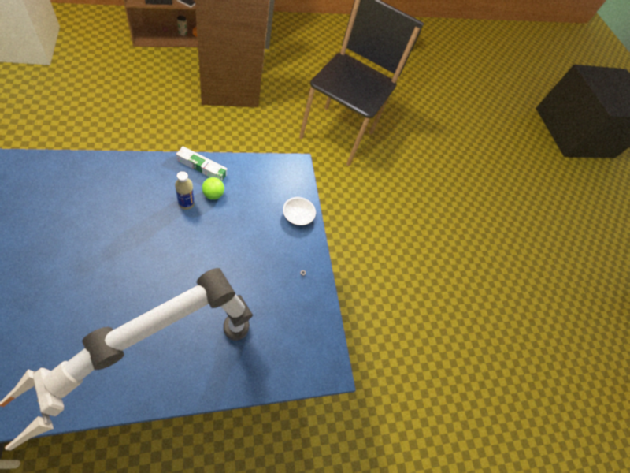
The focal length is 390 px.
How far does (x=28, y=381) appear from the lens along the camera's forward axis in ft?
2.644

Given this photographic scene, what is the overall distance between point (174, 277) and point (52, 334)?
1.177 ft

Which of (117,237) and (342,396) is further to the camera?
(342,396)

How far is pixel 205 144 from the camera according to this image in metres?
2.513

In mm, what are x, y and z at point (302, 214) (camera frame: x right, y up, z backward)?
(-46, 85, -1472)

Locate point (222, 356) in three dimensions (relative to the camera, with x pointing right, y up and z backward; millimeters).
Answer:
(-276, -358, -1165)

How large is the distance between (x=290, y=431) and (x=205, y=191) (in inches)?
45.77

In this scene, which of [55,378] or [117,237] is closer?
[55,378]

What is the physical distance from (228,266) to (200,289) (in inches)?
19.35

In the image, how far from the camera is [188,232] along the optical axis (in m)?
1.343

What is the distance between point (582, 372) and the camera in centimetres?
224.1

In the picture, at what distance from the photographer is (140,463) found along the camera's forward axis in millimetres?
1616

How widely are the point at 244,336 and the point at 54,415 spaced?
0.521 meters

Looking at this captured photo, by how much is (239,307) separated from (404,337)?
1376 mm

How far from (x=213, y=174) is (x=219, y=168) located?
31 millimetres

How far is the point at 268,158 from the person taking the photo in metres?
1.578

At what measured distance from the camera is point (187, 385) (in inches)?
43.56

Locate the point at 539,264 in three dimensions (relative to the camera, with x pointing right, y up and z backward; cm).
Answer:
(147.8, -18.4, -257.6)

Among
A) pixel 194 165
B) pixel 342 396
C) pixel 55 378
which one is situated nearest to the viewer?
pixel 55 378

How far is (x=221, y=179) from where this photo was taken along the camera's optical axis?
1462 millimetres

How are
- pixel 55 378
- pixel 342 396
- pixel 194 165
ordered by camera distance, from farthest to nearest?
pixel 342 396 > pixel 194 165 > pixel 55 378

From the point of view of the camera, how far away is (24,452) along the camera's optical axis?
1559mm
